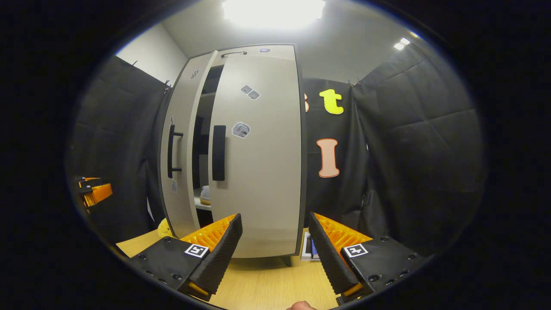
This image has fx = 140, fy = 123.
Please compute the straight-line distance between the surface at (x=307, y=119) and the surface at (x=289, y=146). Measure in cm. Tell me briefly.
Best guess: 75.9 centimeters.
Depth to the surface at (x=356, y=203), please. Measure in cm. Answer in a sentence.
Its depth is about 92.3 centimeters.
distance camera the surface at (x=270, y=183)
Measure in cm. Answer in a sentence.
I'd estimate 34.0 centimeters.
Determine whether the surface at (x=289, y=146) or the surface at (x=307, y=119) is closer to the camera. Answer in a sentence.
I'd say the surface at (x=289, y=146).
What's the camera's distance to the surface at (x=314, y=97)? Measure in cm. Answer in a sentence.
That's 103.7 centimeters.
Tell me how far into the scene the surface at (x=295, y=184) sits, measured from the camera. Measure in cm. Tell me briefly.
Maybe 35.7 centimeters.
